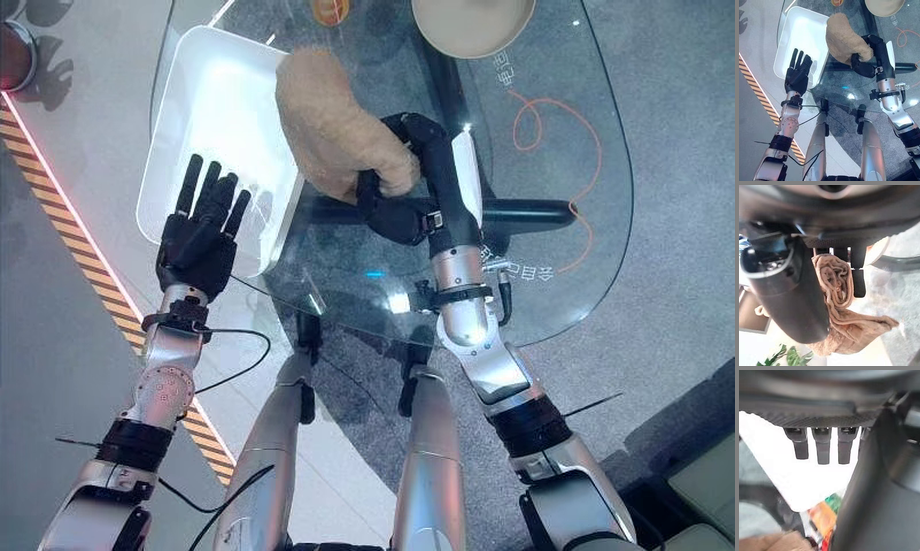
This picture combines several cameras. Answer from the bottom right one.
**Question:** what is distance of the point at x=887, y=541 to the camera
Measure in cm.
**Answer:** about 5.6 cm

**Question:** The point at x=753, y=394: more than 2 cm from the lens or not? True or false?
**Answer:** true

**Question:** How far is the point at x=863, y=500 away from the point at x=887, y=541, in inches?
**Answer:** about 0.7 in

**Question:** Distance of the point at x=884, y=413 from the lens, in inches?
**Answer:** about 2.2 in

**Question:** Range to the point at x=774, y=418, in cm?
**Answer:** about 7.5 cm

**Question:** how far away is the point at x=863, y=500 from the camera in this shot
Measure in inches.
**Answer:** about 2.2 in

